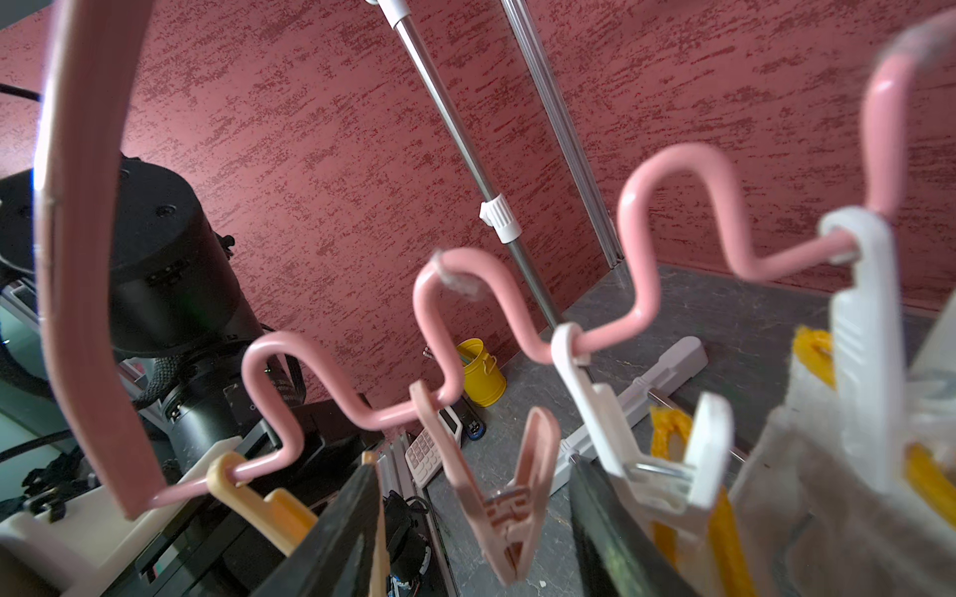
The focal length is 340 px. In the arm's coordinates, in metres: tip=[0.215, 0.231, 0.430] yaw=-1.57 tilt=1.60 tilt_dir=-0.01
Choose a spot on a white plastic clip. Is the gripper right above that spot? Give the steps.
White plastic clip: pixel (496, 214)
Where the gripper would land: (490, 503)
Gap right in the picture ≈ 0.020 m
Gap up in the picture ≈ 0.324 m
Picture right, in the arm's axes = (cos(yaw), sin(yaw)) = (cos(-1.57), sin(-1.57)) = (0.001, -1.000)
Picture up, in the arm's axes = (-sin(yaw), cos(yaw)) = (1.000, 0.001)
Move = gap right × picture right + gap up × picture up = 0.020 × (0.001, -1.000) + 0.324 × (1.000, 0.001) = (0.324, -0.020) m
Goal = tip + move = (0.215, 0.231) + (0.324, -0.020) = (0.539, 0.211) m
Distance to move = √(0.324² + (-0.020)²) = 0.325 m
Lined up (within 0.02 m)? 0.325 ≥ 0.02, so no
